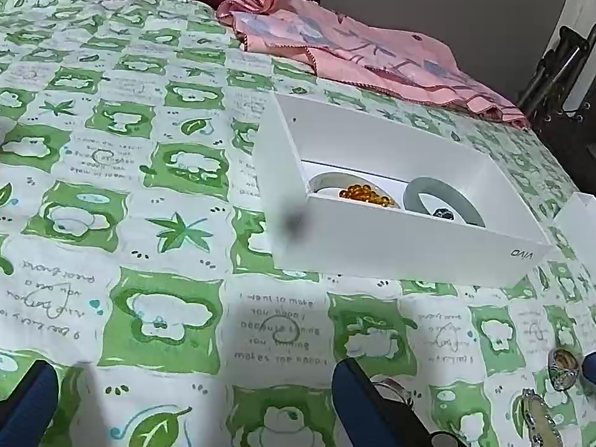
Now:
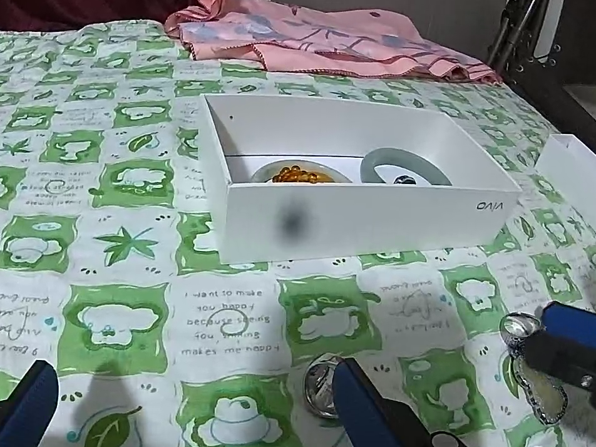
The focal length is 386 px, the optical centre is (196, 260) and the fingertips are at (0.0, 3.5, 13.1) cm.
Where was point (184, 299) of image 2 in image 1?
[238, 299]
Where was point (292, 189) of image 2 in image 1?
[365, 208]
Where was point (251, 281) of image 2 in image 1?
[304, 290]
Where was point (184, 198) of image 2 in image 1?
[239, 192]
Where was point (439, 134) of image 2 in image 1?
[481, 175]
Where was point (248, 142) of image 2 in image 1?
[307, 148]
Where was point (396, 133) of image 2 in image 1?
[442, 166]
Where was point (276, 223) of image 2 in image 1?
[338, 238]
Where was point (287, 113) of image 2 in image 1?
[348, 127]
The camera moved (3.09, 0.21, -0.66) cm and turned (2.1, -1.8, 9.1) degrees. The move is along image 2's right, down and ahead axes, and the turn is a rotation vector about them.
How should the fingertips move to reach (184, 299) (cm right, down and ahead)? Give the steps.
Match in image 1: (238, 299)
Lens distortion: small
Corrected for the turn = (238, 299) rotated by (-2.1, 1.8, -9.1) degrees = (257, 305)
Disparity in x = 257 − 184 = 73 px
Pixels from centre = 257 − 196 = 61 px
Depth = (focal length × move right − pixels from centre × move ahead) / disparity = (386 × 3.09 − 61 × (-0.66)) / 73 = (1192.74 − (-40.26)) / 73 = 1233 / 73 = 16.9 cm
Right of the camera = (x − centre x) × depth / focal length = (184 − 196) × 16.9 / 386 = -0.5 cm
Down from the camera = (y − centre y) × depth / focal length = (299 − 260) × 16.9 / 386 = 1.7 cm
Offset = (right, down, depth) − fingertips = (-0.5, 1.7, 16.9) − (0.0, 3.5, 13.1) = (-0.5, -1.8, 3.8) cm
Is that point where the fingertips would close? no
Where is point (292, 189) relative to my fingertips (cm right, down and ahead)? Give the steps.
Match in image 1: (365, 208)
Lens distortion: too large to triangulate
Depth ≈ 15.3 cm
Right of the camera = (x − centre x) × depth / focal length = (292 − 196) × 15.3 / 386 = 3.8 cm
Down from the camera = (y − centre y) × depth / focal length = (189 − 260) × 15.3 / 386 = -2.8 cm
Offset = (right, down, depth) − fingertips = (3.8, -2.8, 15.3) − (0.0, 3.5, 13.1) = (3.8, -6.3, 2.2) cm
Is that point where the fingertips would close? no
